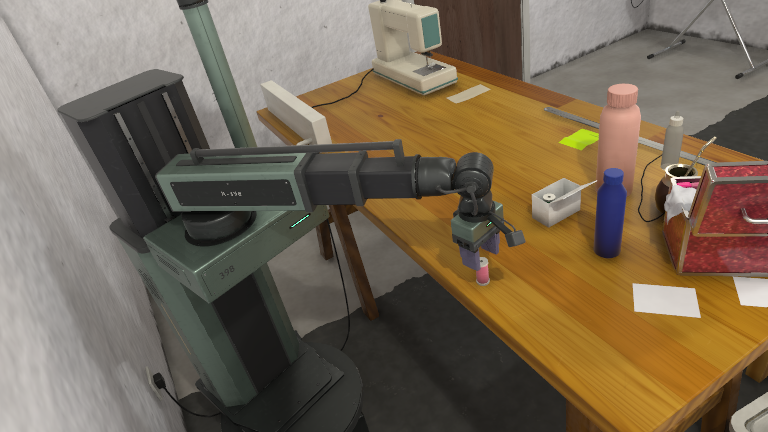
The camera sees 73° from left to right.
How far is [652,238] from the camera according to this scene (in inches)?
43.05

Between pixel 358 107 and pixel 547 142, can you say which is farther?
pixel 358 107

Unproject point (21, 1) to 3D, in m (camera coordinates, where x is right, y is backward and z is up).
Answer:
(-1.507, -2.165, 0.892)

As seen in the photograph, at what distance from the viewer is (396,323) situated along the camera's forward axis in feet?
6.811

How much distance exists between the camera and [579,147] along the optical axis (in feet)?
4.704

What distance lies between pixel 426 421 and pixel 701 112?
2469 millimetres

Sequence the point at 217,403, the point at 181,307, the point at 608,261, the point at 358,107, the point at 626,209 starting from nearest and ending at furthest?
the point at 608,261, the point at 626,209, the point at 181,307, the point at 217,403, the point at 358,107

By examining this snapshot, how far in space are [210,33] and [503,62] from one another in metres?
2.716

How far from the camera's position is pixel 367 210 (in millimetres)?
1377

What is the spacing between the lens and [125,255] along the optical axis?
2.376 metres

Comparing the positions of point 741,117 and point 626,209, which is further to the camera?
point 741,117

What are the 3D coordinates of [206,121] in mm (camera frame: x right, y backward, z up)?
(-940, -2757, 500)

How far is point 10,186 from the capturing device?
45.64 inches

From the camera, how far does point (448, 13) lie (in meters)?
3.092

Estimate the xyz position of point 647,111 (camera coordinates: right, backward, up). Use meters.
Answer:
(1.573, -3.108, 0.624)

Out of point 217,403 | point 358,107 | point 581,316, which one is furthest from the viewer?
point 358,107

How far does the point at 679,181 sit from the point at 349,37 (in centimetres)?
228.9

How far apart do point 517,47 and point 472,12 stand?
18.63 inches

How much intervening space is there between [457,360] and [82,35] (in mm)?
2132

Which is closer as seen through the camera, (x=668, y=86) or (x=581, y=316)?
(x=581, y=316)

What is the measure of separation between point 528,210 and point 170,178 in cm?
80.4

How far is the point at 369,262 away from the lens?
7.924ft

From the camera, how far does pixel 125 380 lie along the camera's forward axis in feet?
4.378
